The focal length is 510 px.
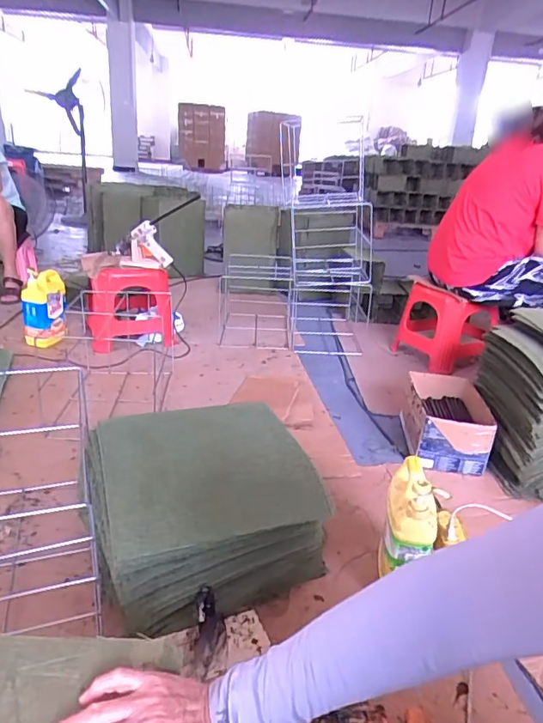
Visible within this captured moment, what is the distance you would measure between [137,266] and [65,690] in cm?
144.4

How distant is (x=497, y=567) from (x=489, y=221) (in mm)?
1480

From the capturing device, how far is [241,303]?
217.8cm

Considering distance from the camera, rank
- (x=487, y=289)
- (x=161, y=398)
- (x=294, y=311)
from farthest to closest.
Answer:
(x=294, y=311) > (x=487, y=289) > (x=161, y=398)

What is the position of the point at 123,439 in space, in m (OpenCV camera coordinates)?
(-0.253, 0.133, 0.870)

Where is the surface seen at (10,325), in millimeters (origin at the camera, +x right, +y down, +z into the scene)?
(-936, -131, 1830)

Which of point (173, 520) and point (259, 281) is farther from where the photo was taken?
point (259, 281)

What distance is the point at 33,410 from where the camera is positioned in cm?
136.4

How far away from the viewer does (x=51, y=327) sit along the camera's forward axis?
5.583 feet

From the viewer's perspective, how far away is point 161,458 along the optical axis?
0.845 meters

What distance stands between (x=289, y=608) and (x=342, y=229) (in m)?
1.680

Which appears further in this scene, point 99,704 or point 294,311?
point 294,311

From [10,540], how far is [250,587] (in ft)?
1.478

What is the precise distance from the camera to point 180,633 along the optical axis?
76.6 cm

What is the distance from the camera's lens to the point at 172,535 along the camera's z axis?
2.350 ft

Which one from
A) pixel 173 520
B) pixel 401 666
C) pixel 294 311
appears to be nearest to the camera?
pixel 401 666

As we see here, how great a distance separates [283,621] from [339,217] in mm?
1744

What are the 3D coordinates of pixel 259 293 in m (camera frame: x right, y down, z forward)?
(-0.055, -0.299, 2.236)

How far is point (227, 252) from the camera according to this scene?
110.05 inches

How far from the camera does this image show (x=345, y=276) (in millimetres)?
2079

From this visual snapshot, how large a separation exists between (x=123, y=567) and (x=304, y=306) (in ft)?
5.244

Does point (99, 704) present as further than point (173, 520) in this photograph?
No

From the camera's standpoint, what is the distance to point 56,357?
167.3 centimetres
